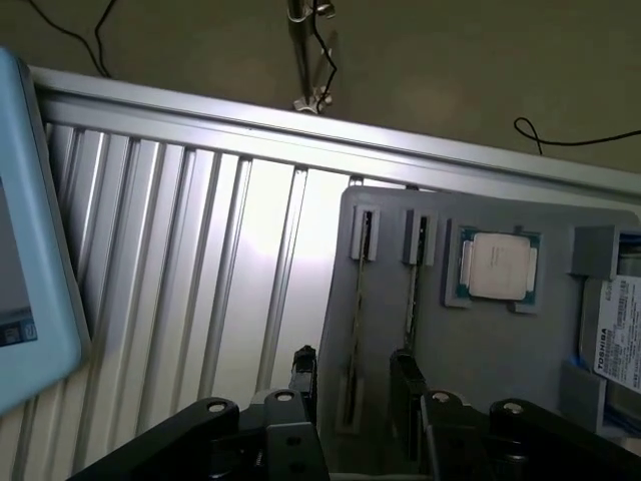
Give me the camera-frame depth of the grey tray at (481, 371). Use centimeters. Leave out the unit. 26.4
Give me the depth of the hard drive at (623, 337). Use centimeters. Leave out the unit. 22.1
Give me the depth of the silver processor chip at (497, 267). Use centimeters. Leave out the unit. 25.2
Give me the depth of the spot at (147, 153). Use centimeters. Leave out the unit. 27.3
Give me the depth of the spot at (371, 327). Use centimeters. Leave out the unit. 26.3
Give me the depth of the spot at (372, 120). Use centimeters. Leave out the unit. 107.1
